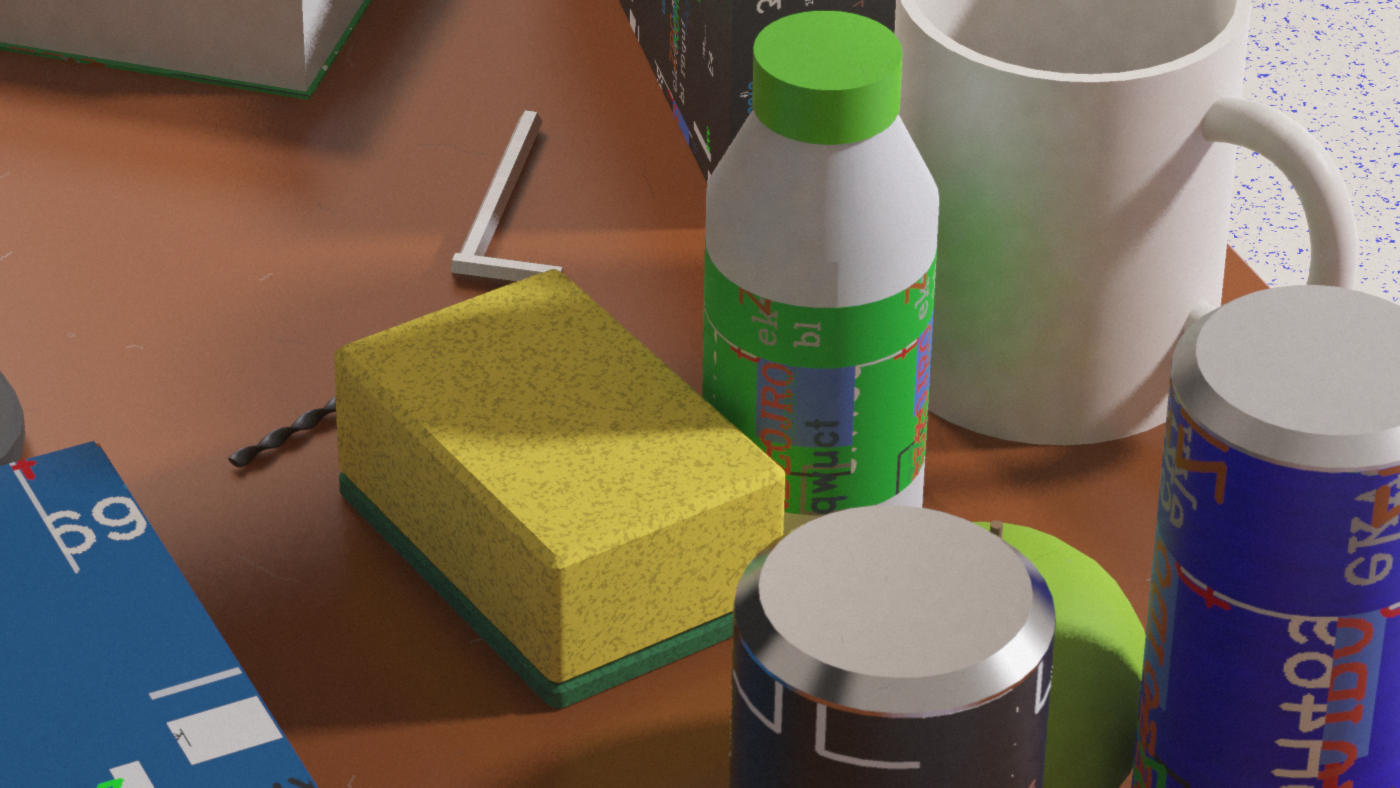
Input: Straight-line distance, pixel 1068,695 to the bottle located at 824,270? Give it in centimeters.
Output: 11.0 centimeters
Input: distance camera the sponge located at 554,483
Give it in centimeters.
Output: 91.8 centimeters
Input: Kindly provide the distance between the mug located at 1088,200 and the sponge located at 554,483. Give it in centimeters.
Output: 13.3 centimeters
Input: Distance of the bottle located at 824,270 from the lens? Give it in centimeters.
Output: 91.3 centimeters
Input: Which one is deeper in the image, the mug located at 1088,200 or pixel 1256,72?
Output: Pixel 1256,72
Input: i need the depth for pixel 858,81
Give it in centimeters.
Output: 90.1 centimeters
